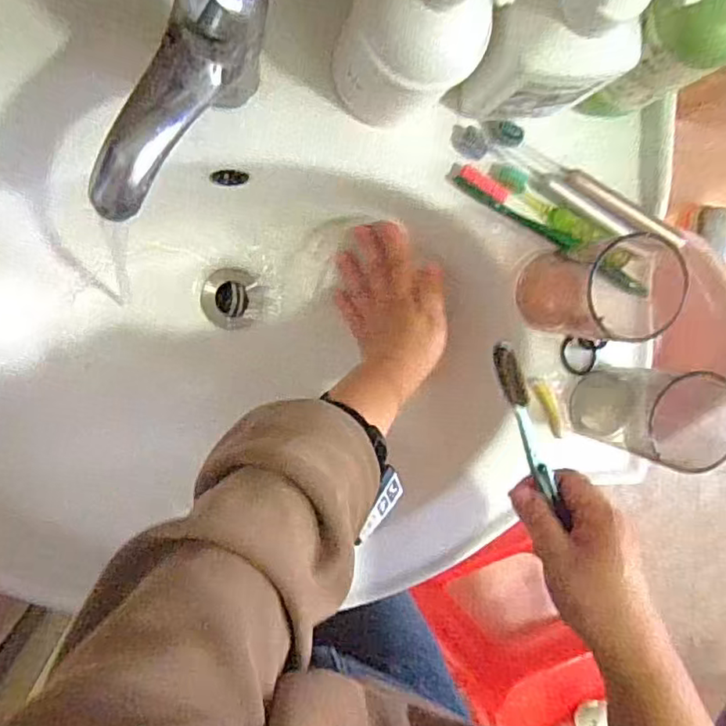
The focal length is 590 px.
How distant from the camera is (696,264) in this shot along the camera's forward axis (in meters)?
0.68

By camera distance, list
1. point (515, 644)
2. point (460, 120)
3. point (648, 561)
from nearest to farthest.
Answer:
point (460, 120), point (515, 644), point (648, 561)

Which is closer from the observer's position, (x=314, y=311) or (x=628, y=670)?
(x=628, y=670)

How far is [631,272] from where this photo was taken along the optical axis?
1.582 feet

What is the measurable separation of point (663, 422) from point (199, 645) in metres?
0.56

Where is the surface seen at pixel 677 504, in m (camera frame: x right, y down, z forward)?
(0.748, 0.345, 1.486)

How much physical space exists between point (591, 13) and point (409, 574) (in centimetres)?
38.9

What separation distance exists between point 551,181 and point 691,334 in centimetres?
34.6

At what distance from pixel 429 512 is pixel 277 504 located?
0.21 metres

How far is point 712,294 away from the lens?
68.5 centimetres

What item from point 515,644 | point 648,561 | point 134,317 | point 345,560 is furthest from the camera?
point 648,561

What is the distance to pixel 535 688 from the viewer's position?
2.802 feet

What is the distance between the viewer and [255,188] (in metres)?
0.53

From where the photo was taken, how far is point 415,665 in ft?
1.90

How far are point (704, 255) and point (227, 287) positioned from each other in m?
0.51

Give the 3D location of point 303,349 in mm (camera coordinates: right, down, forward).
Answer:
(-59, -12, 567)

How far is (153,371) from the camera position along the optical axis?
1.782ft

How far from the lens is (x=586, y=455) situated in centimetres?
48.8

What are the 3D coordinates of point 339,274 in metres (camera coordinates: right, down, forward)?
(-0.024, -0.079, 0.551)

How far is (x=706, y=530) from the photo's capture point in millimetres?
1439

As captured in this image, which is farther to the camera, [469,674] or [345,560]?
[469,674]

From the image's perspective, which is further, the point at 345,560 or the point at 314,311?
the point at 314,311

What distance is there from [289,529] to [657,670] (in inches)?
8.60
